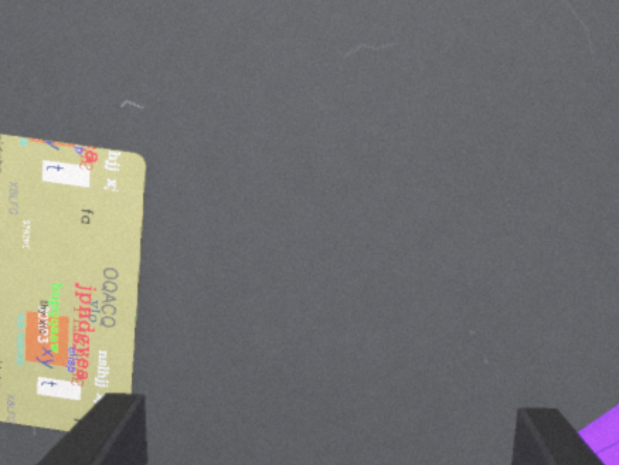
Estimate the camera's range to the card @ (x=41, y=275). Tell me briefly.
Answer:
Depth: 16.9 centimetres.
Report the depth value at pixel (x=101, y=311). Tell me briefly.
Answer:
Looks like 17.0 centimetres.
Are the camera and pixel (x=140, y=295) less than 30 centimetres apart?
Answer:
yes
